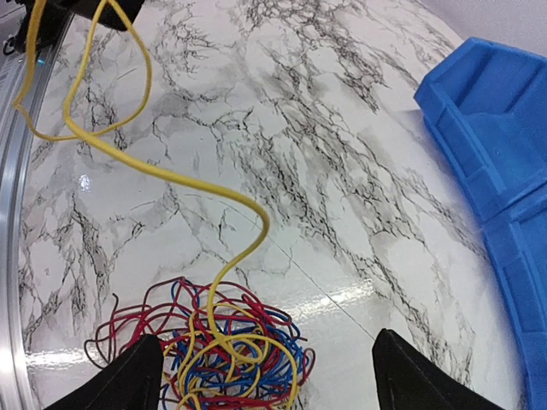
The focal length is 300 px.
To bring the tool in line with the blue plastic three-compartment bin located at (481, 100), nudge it right.
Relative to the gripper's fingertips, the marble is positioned 1.7 centimeters to the right, 5.2 centimeters up and 24.7 centimeters forward.
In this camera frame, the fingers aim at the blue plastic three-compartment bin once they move up.
